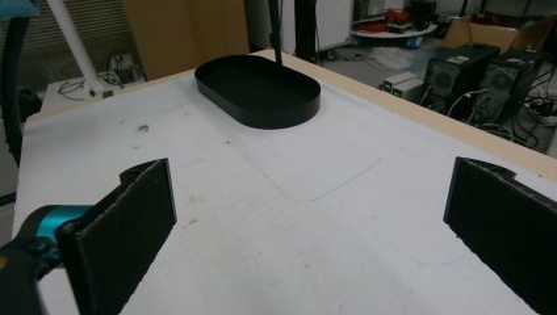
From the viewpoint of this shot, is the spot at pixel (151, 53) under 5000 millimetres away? Yes.
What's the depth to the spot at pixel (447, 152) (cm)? The depth is 36.2 centimetres.
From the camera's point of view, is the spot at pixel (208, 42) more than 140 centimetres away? Yes.
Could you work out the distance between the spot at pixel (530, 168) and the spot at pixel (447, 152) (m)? Roughly 0.099 metres.
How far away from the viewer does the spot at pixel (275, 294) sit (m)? Somewhere near 0.231 metres.
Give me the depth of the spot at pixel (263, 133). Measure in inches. Somewhere near 16.8 inches.
